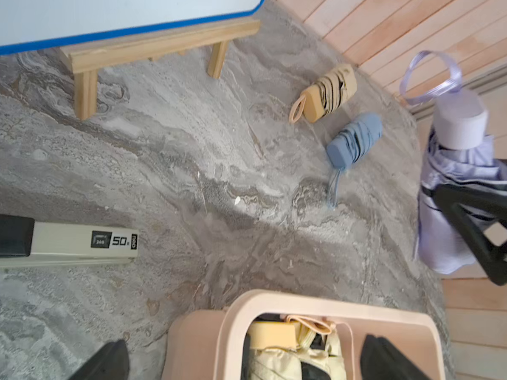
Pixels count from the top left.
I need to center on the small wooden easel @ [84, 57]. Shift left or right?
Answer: Left.
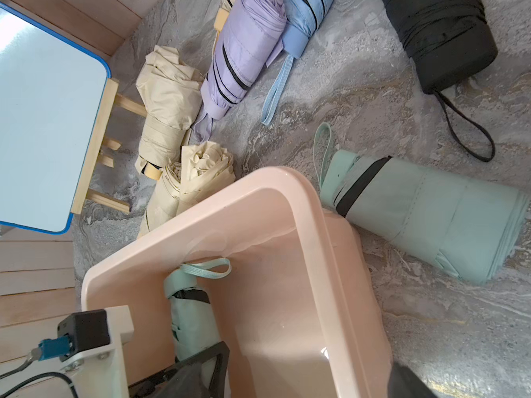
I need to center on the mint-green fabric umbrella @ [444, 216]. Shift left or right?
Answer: Right.
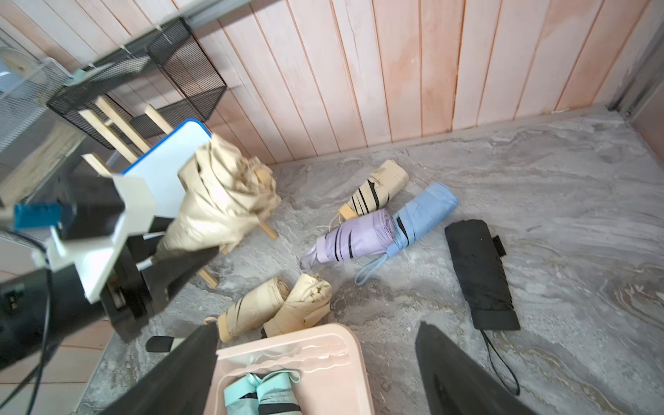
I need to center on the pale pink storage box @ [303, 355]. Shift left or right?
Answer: Left.
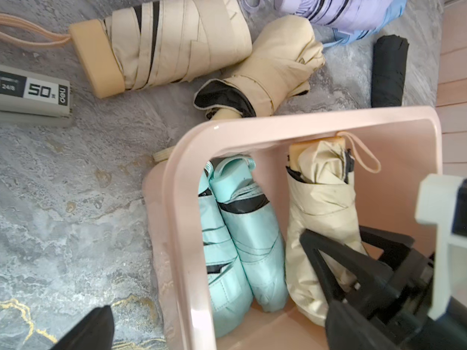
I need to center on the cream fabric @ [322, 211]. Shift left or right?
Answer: Right.
